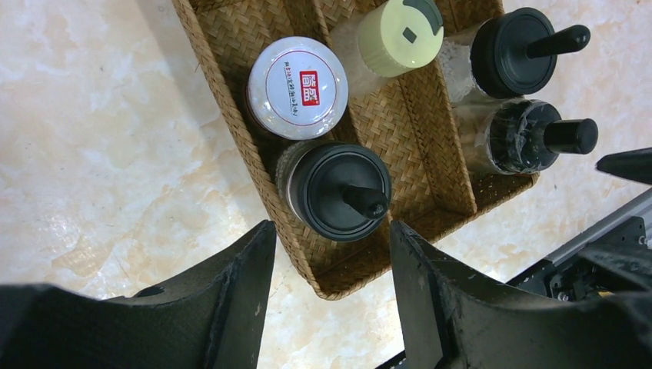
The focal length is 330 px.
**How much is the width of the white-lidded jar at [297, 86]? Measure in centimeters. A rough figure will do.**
It's about 6 centimeters across.

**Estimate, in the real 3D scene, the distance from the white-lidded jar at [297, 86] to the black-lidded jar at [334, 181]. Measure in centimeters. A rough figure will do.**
Approximately 6 centimeters.

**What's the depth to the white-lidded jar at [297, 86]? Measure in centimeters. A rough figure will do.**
That's 20 centimeters.

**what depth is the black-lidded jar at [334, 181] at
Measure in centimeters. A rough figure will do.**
I'd say 20 centimeters.

